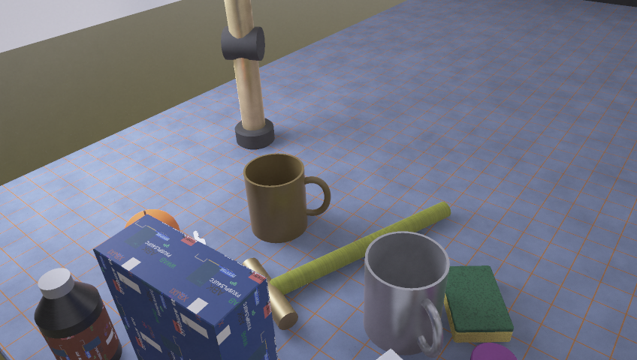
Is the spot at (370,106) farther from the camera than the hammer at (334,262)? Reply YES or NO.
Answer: YES
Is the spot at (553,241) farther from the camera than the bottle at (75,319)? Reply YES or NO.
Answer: YES
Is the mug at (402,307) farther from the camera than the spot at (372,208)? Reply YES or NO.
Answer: NO
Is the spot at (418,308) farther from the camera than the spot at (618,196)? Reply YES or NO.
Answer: NO
